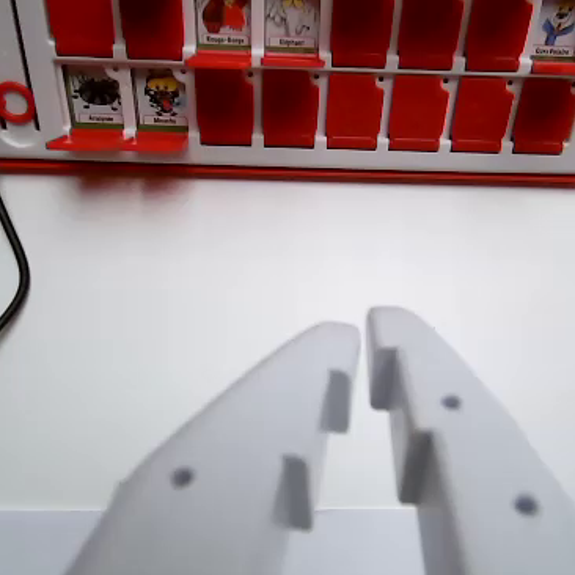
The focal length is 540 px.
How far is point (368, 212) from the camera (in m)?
0.280
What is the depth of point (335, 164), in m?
0.276
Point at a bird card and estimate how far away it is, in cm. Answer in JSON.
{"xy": [223, 2], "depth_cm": 24.4}
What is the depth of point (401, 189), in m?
0.286
